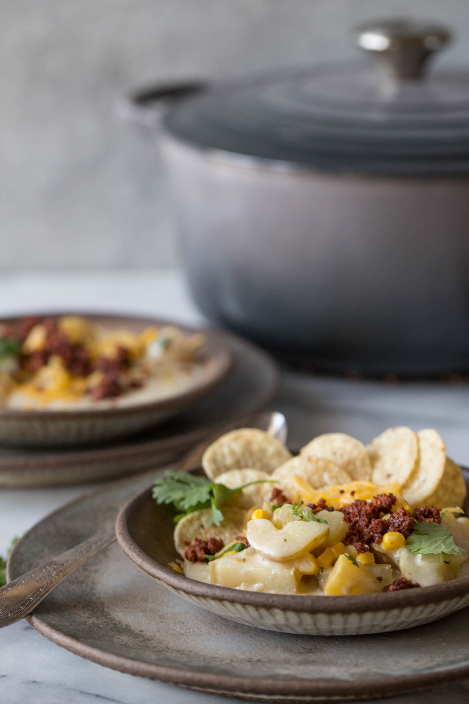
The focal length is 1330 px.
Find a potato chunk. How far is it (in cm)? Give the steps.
Pixel: (253, 573)
Edge pixels: (210, 566), (297, 580)
Size in pixels = √((297 - 210)² + (580 - 566)²) = 88 px
Real size ≈ 3.5 cm
Depth = focal length × real size / size in pixels = 1330 × 3.5 / 88 = 52.9 cm
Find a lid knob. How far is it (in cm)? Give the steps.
Pixel: (402, 45)
Edge pixels: (356, 42), (447, 43)
Size in pixels = √((447 - 356)² + (43 - 42)²) = 91 px
Real size ≈ 5.7 cm
Depth = focal length × real size / size in pixels = 1330 × 5.7 / 91 = 83.3 cm
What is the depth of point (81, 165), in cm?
112.3
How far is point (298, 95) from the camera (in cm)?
85.1
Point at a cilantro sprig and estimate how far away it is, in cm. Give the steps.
Pixel: (196, 494)
Edge pixels: (152, 491), (272, 483)
Size in pixels = √((272 - 152)² + (491 - 483)²) = 120 px
Real size ≈ 5.3 cm
Depth = focal length × real size / size in pixels = 1330 × 5.3 / 120 = 58.7 cm
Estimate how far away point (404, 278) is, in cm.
77.5
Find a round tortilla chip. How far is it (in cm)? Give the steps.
Pixel: (244, 453)
Edge pixels: (202, 457), (286, 448)
Size in pixels = √((286 - 202)² + (457 - 448)²) = 84 px
Real size ≈ 3.9 cm
Depth = focal length × real size / size in pixels = 1330 × 3.9 / 84 = 61.8 cm
